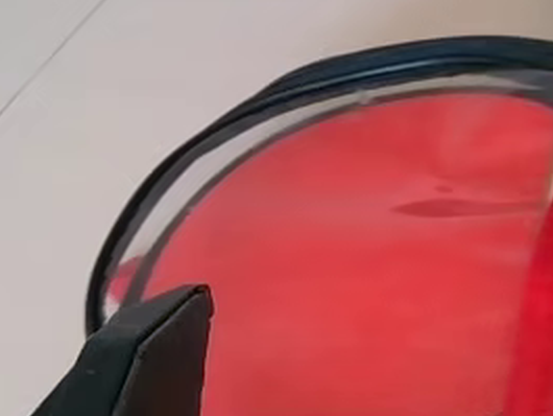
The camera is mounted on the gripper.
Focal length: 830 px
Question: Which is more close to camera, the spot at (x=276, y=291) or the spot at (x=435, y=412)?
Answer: The spot at (x=435, y=412)

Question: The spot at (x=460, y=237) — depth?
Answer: 241mm

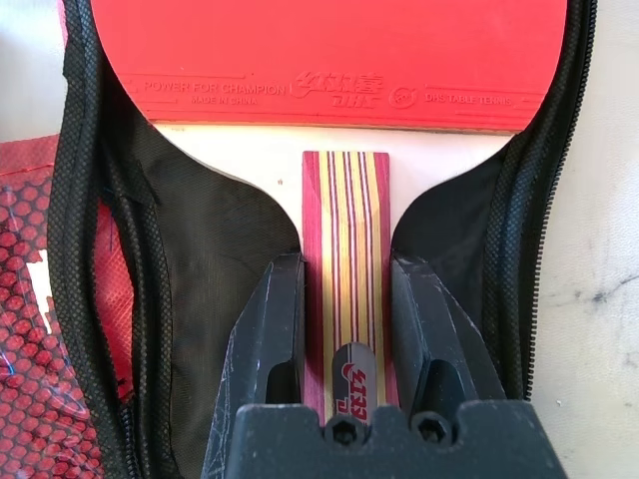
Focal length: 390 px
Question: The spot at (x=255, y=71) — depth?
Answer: 105mm

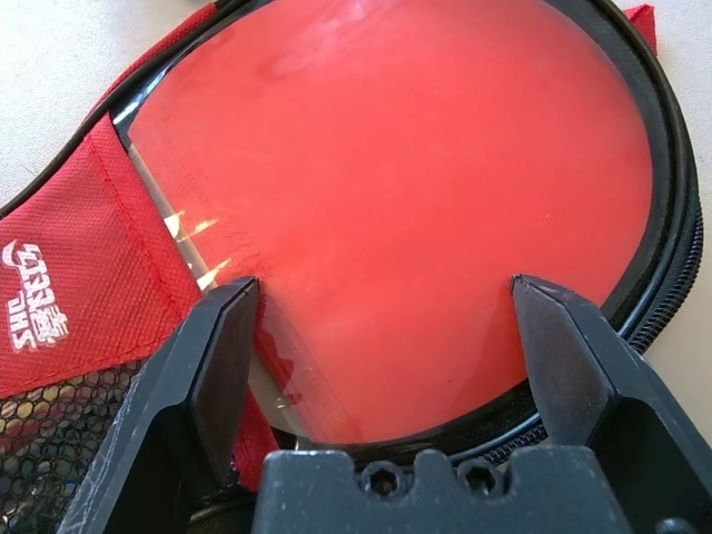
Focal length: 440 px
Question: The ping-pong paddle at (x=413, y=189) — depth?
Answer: 127mm

